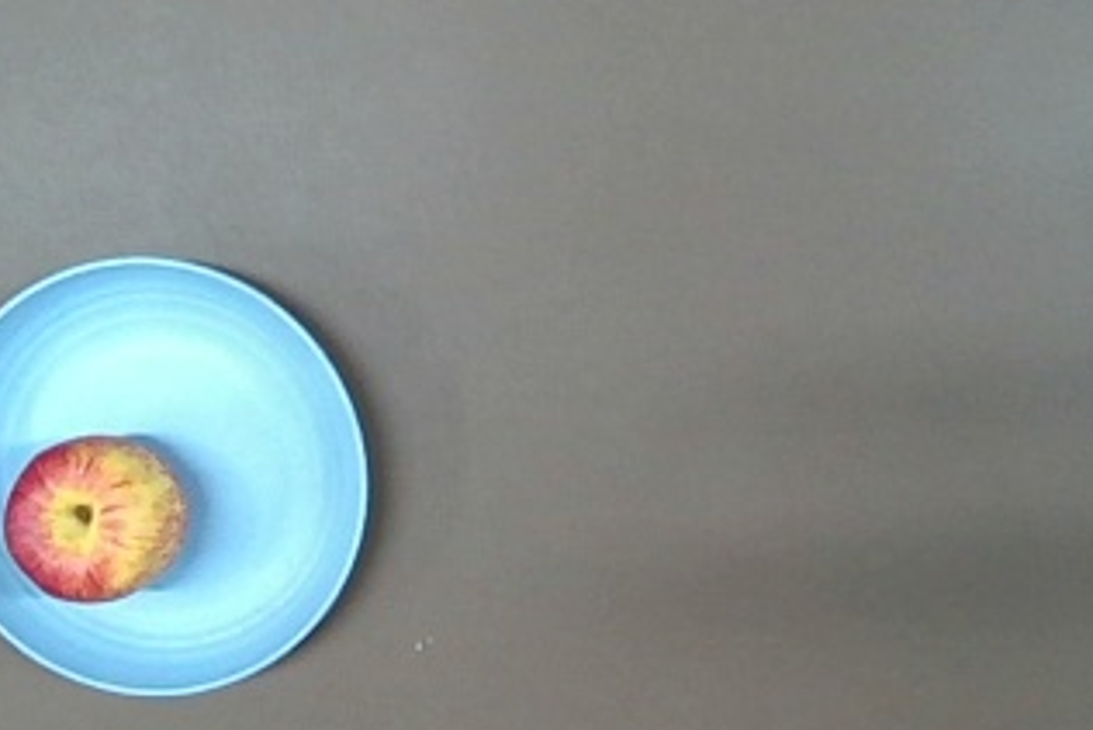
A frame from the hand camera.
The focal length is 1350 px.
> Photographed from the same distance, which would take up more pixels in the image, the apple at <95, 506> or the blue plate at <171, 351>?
the blue plate
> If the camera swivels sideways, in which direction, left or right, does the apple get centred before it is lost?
left
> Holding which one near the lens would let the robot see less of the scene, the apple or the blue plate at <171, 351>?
the blue plate
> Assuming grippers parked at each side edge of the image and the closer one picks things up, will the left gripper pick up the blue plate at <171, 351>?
yes
